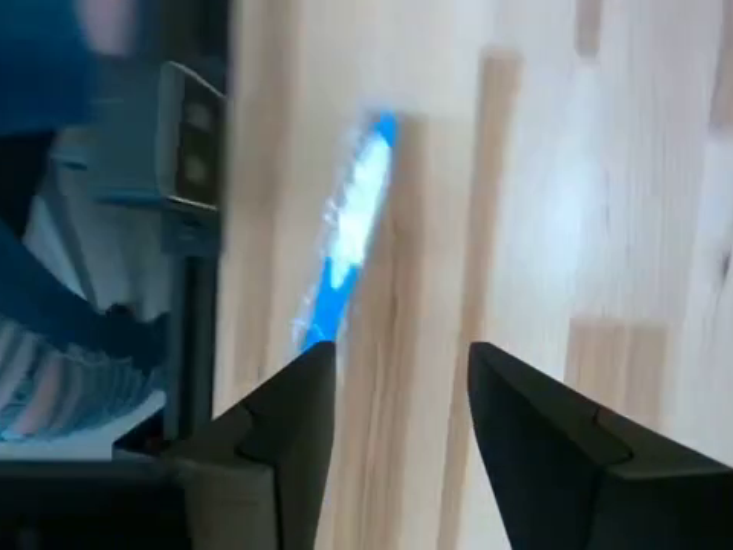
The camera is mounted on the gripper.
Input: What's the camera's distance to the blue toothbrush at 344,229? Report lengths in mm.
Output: about 191 mm
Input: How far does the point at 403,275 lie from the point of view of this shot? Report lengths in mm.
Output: about 198 mm
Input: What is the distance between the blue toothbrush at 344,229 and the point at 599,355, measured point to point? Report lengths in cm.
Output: about 11.2 cm
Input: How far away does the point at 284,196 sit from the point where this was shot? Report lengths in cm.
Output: about 19.9 cm
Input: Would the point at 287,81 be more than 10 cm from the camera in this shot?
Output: yes
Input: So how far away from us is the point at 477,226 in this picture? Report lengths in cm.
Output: about 19.6 cm
